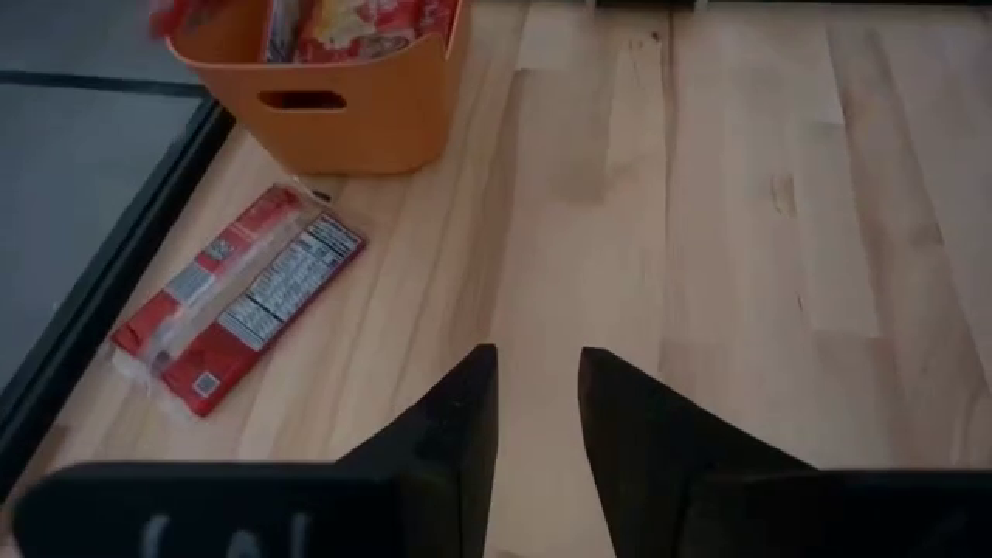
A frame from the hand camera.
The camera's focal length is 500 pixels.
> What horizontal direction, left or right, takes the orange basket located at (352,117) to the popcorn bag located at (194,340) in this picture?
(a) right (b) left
b
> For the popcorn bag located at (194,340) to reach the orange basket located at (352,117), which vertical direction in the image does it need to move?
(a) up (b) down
a
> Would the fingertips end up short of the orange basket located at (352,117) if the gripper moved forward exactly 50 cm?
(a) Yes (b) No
b
